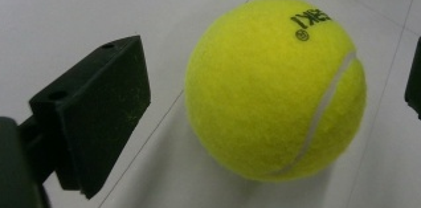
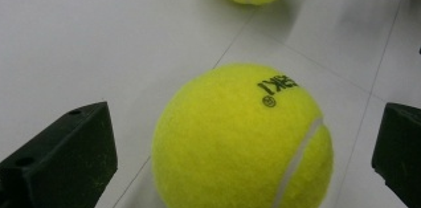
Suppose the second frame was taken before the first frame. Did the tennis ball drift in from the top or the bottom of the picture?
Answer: the bottom
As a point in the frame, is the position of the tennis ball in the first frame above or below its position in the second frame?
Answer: above
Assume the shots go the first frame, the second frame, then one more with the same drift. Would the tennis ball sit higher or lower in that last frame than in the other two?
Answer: lower
